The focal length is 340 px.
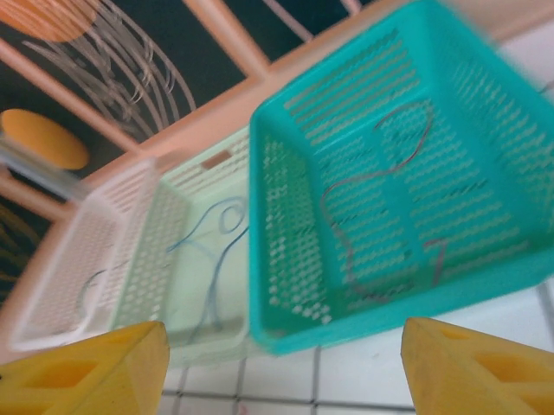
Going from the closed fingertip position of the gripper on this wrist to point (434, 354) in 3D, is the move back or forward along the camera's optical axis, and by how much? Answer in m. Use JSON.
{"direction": "back", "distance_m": 0.018}

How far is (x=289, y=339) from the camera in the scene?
251 millimetres

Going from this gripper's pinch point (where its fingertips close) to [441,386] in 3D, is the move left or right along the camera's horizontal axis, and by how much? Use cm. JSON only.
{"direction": "right", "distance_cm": 3.3}

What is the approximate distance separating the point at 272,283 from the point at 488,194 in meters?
0.221

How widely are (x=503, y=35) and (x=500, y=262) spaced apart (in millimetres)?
314

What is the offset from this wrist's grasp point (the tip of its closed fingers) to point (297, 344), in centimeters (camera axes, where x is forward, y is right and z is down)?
(15.3, 1.3, 6.2)

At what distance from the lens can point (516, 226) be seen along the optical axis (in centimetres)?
29.2

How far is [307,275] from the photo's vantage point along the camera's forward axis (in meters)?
0.358

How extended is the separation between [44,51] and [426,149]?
1.997 feet

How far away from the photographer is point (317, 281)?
0.366m

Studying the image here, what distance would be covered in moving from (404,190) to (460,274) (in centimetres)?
11.6

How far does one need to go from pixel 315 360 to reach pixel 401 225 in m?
0.167

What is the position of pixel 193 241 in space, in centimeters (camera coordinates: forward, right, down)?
(59.4, -14.5, 5.3)

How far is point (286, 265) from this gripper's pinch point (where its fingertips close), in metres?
0.251

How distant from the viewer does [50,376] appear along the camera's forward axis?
6.9 cm

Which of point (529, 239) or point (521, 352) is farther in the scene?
point (529, 239)

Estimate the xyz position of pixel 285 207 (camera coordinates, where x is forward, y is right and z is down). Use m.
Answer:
(0.400, 0.010, -0.004)

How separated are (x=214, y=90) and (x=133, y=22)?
5.88 inches

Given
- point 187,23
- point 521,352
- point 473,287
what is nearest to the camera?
point 521,352

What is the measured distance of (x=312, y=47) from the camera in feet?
1.603

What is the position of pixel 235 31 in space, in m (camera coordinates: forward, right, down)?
(0.485, -0.058, -0.256)

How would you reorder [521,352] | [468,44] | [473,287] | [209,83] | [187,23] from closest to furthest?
[521,352]
[473,287]
[468,44]
[187,23]
[209,83]

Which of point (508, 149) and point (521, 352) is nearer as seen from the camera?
point (521, 352)

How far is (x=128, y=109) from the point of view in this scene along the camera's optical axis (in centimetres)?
63.6

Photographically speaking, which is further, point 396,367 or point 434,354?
point 396,367

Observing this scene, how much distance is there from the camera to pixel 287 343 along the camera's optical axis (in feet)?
0.820

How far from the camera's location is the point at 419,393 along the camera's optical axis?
83 mm
